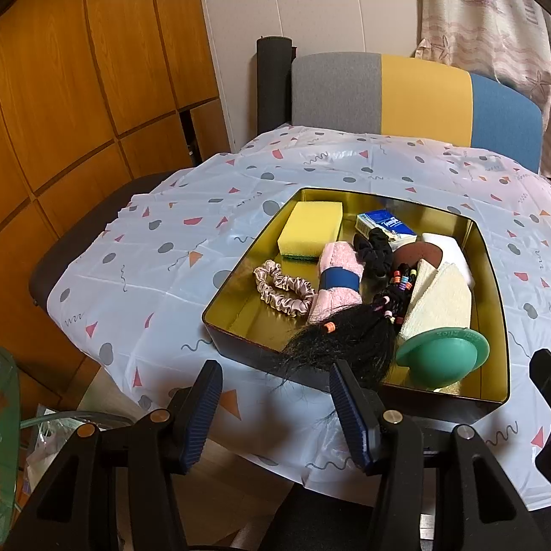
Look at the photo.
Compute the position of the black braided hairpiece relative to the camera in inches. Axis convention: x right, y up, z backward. (1.9, -1.2, -6.7)
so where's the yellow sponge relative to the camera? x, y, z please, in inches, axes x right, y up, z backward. (1.8, 3.4, -13.0)
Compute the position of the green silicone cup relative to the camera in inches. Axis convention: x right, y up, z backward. (4.4, -1.6, -5.8)
